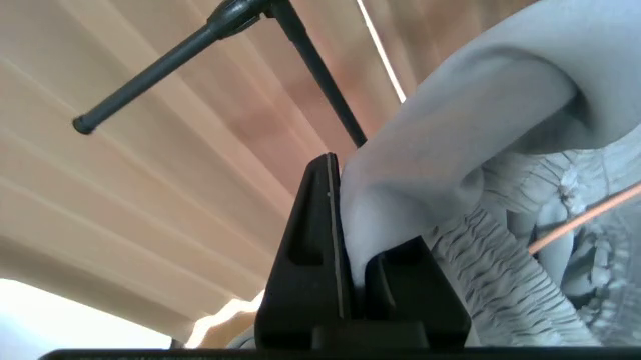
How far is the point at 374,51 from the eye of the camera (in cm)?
61.4

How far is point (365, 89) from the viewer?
0.668m

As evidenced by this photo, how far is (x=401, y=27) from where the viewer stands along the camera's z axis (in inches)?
23.38

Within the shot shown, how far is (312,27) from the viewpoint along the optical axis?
56.9 cm

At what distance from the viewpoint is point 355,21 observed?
0.569 metres

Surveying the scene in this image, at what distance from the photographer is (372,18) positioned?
57.2 centimetres

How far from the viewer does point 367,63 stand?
630 millimetres
